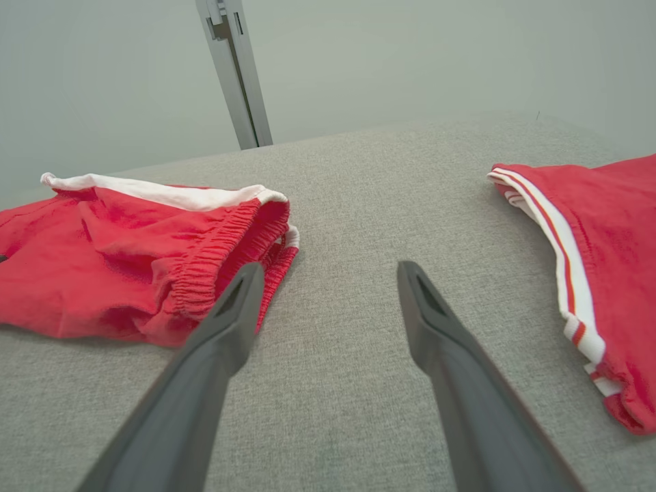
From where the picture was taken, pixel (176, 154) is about 72.4cm away.
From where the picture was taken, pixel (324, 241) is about 25.5cm away.
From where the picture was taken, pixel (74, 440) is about 16.7cm away.
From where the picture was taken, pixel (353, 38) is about 62.0cm away.
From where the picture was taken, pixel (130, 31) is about 57.9cm away.
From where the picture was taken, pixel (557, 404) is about 15.9cm away.
